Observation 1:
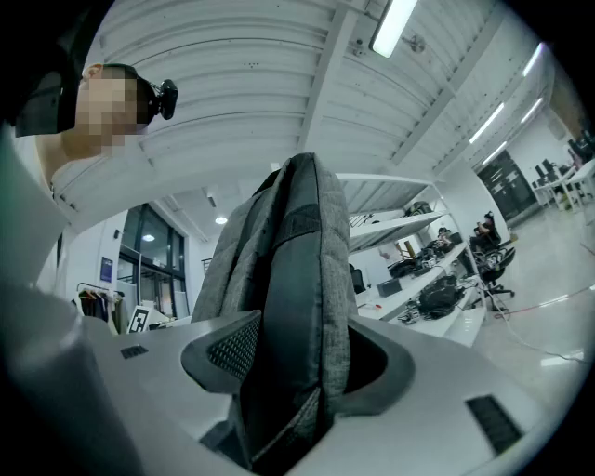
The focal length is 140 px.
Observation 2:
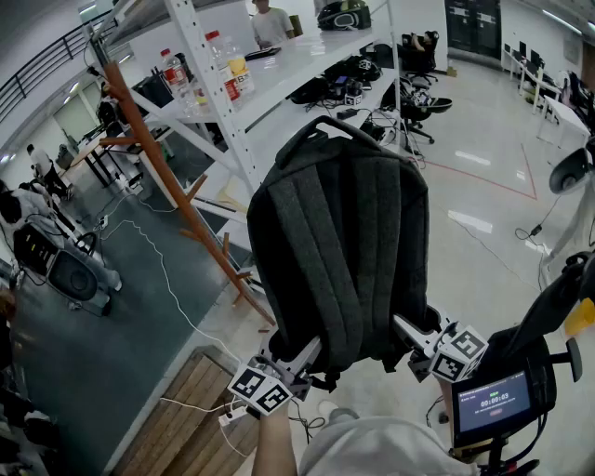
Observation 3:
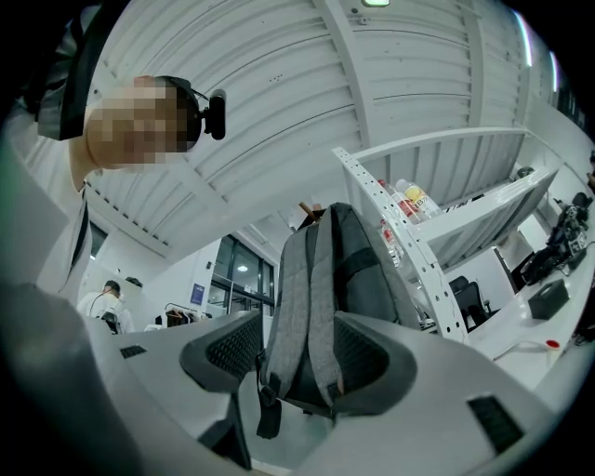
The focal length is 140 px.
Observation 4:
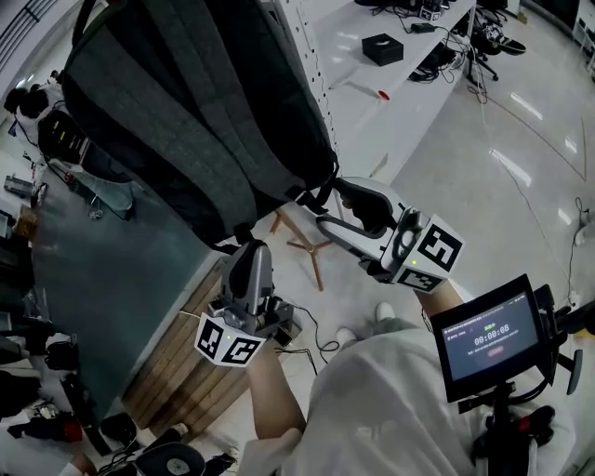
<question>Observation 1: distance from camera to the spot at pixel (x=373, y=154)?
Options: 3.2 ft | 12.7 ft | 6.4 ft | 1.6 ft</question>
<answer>6.4 ft</answer>
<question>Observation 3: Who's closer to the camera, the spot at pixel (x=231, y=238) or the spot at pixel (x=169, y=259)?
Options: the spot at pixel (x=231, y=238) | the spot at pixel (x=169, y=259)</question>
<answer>the spot at pixel (x=169, y=259)</answer>
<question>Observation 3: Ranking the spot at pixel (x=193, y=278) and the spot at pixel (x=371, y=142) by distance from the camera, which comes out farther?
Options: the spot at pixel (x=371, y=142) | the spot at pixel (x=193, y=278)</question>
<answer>the spot at pixel (x=193, y=278)</answer>
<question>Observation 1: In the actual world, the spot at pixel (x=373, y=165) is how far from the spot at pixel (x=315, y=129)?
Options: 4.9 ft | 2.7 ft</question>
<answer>4.9 ft</answer>
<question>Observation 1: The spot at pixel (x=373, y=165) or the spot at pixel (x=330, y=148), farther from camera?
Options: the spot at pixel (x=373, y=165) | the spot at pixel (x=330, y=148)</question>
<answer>the spot at pixel (x=373, y=165)</answer>
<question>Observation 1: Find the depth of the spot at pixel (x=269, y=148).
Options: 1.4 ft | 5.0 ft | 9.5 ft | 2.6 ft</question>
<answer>5.0 ft</answer>
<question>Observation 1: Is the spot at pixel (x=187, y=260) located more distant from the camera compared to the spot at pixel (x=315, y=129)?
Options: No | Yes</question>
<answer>Yes</answer>
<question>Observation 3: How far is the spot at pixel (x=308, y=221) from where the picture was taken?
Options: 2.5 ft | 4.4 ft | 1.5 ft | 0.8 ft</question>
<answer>1.5 ft</answer>
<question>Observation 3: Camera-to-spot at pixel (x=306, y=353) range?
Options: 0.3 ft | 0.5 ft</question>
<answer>0.5 ft</answer>
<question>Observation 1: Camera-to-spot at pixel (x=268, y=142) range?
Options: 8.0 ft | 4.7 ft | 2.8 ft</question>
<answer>4.7 ft</answer>
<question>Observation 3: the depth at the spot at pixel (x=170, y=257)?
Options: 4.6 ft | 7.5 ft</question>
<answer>7.5 ft</answer>
